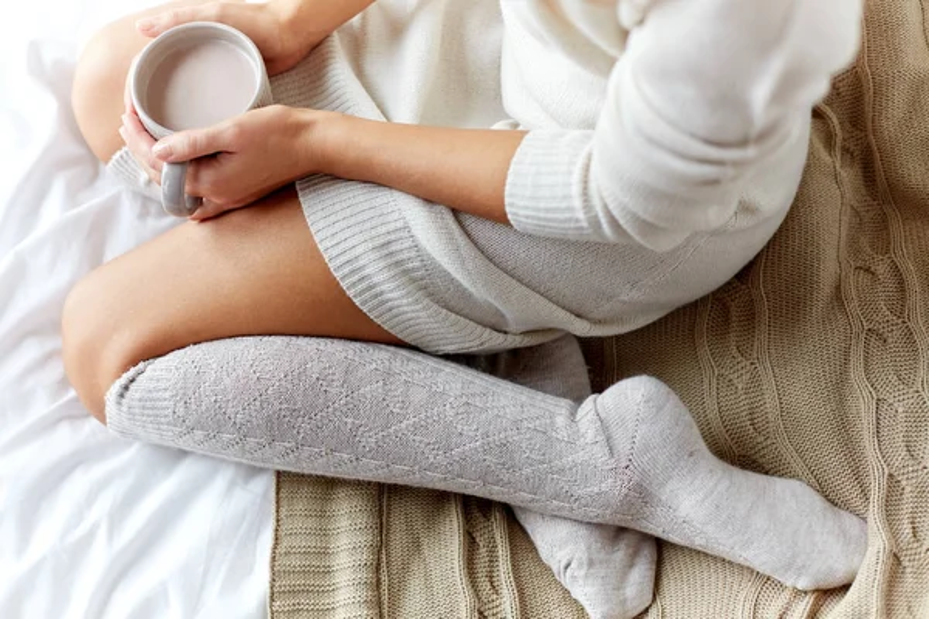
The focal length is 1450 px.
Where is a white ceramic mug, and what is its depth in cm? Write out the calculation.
Pixel: (161, 132)
Opposite edges: (164, 209), (208, 22)
Apparent span = √((208 - 164)² + (209 - 22)²) = 192 px
True span ≈ 13.6 cm
Distance = focal length × true span / apparent span = 1450 × 13.6 / 192 = 102.7 cm
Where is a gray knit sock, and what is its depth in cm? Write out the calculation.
Pixel: (485, 443)
Opposite edges: (132, 369), (863, 530)
Apparent span = √((863 - 132)² + (530 - 369)²) = 749 px
True span ≈ 53.5 cm
Distance = focal length × true span / apparent span = 1450 × 53.5 / 749 = 103.6 cm
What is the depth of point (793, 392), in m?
1.09
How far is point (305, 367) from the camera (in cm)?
103.5
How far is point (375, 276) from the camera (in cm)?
102.0
